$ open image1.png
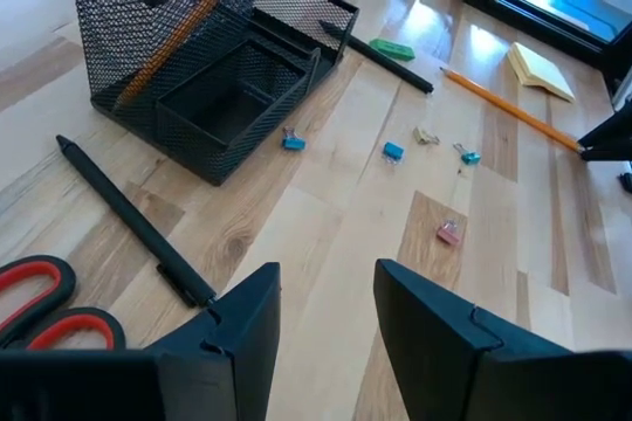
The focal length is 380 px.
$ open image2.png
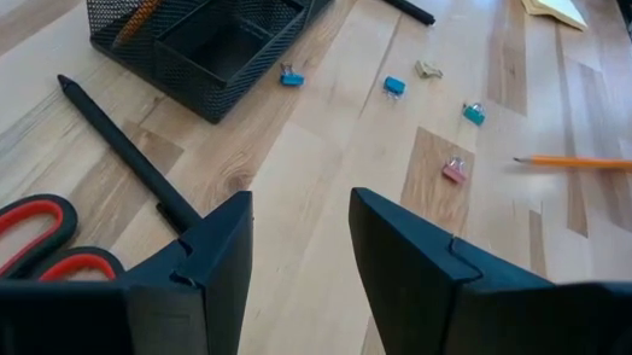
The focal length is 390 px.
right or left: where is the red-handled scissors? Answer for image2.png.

Left.

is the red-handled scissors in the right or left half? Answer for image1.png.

Left.

